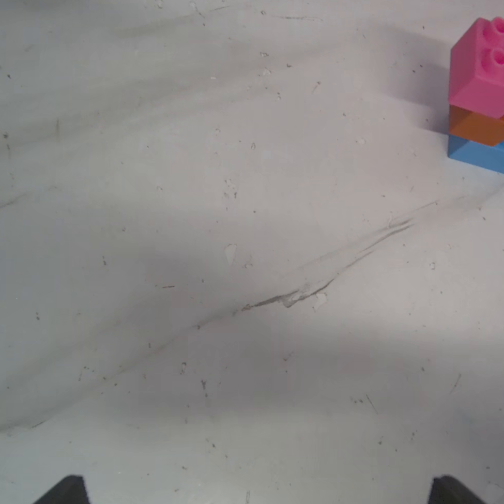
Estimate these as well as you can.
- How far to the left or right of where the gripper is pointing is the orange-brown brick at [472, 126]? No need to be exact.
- right: 118 millimeters
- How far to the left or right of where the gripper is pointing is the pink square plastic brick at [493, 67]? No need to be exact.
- right: 109 millimeters
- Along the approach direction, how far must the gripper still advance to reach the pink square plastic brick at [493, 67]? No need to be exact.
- approx. 131 millimeters
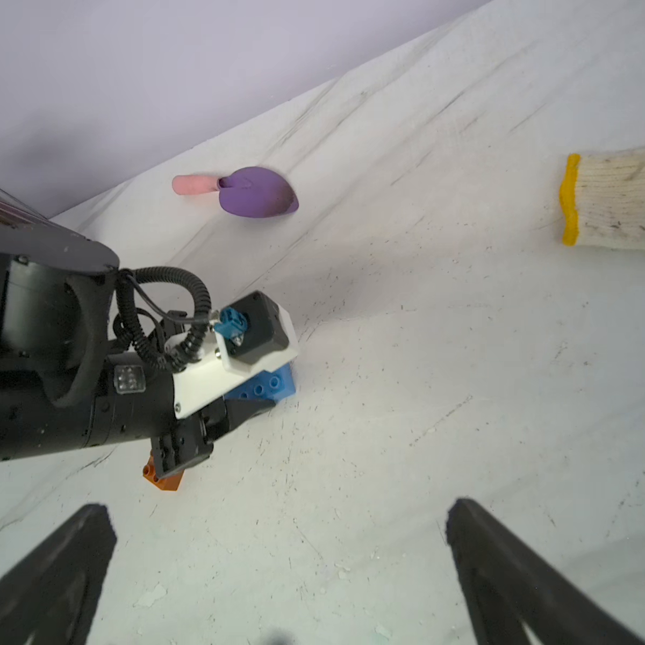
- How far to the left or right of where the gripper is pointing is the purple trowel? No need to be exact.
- left: 23 millimeters
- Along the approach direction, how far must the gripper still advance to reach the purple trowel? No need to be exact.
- approx. 370 millimeters
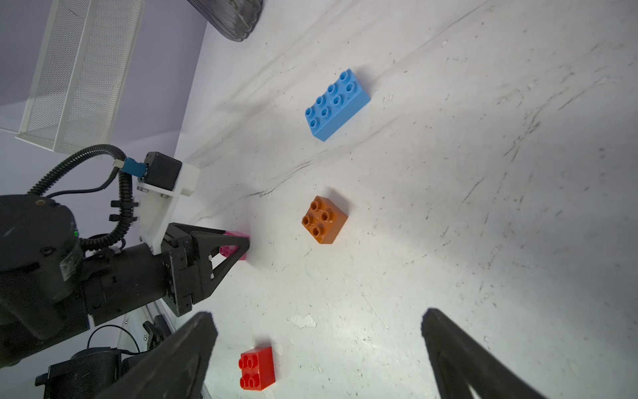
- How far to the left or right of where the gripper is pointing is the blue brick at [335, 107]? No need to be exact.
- right: 19 millimeters
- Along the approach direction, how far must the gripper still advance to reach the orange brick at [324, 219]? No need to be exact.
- approx. 114 millimeters
